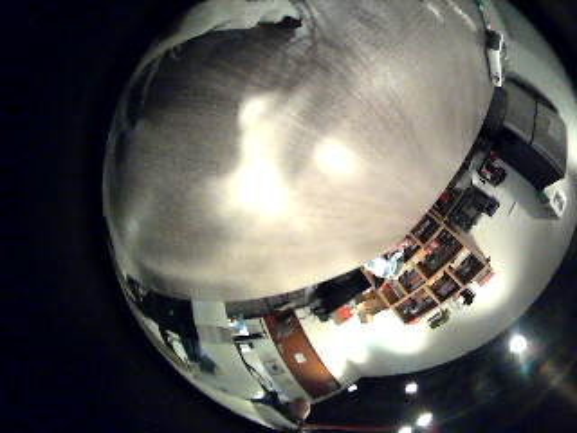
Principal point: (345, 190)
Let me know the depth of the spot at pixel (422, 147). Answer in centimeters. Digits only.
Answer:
16.6
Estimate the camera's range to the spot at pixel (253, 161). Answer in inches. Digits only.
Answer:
2.9
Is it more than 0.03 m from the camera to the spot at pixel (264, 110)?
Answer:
yes
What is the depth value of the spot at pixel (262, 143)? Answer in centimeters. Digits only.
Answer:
7.2
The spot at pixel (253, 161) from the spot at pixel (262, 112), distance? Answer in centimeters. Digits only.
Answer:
3.1
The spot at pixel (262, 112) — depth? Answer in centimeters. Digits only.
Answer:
6.2
